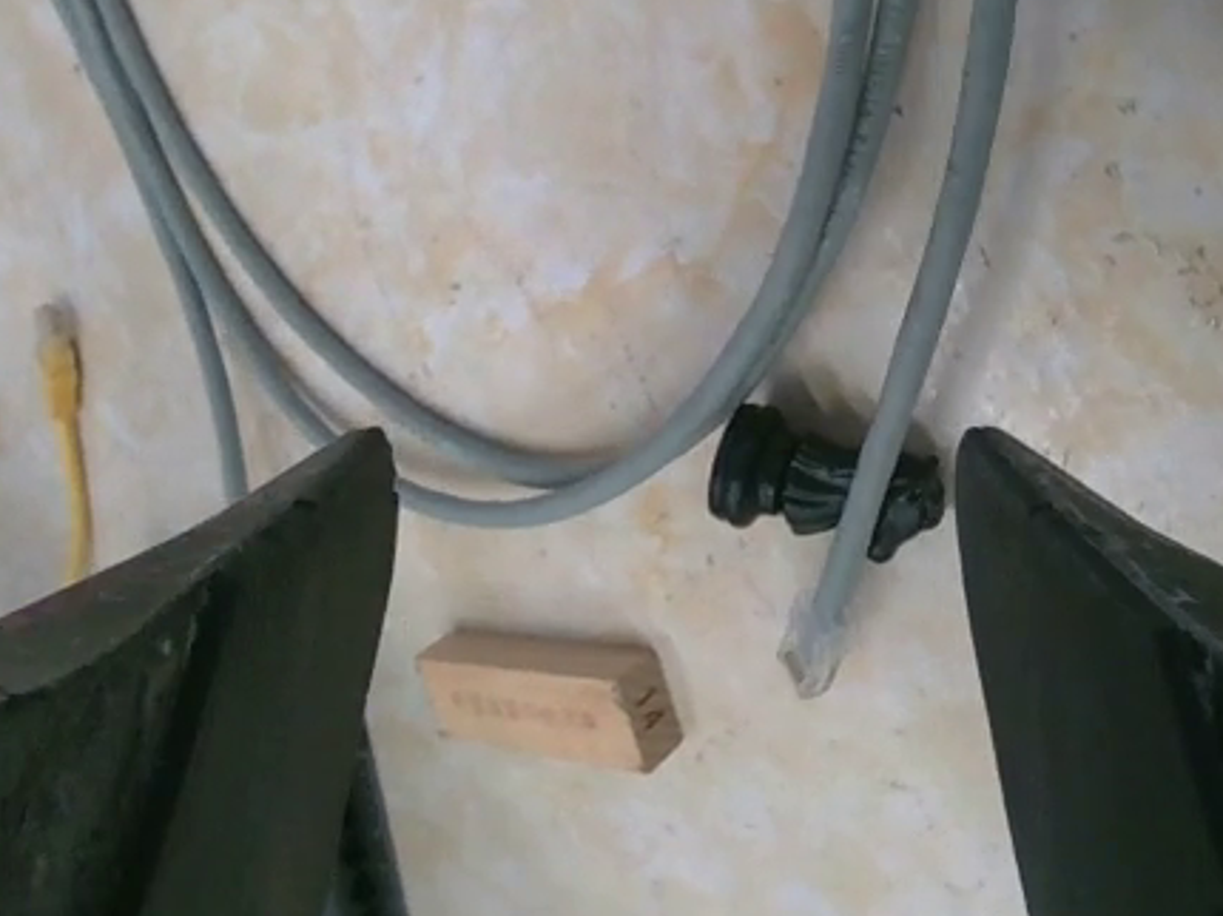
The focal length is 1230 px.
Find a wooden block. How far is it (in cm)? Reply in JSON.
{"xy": [553, 698], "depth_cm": 29.3}
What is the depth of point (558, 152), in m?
0.261
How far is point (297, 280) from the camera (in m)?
0.330
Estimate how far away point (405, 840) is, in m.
0.386
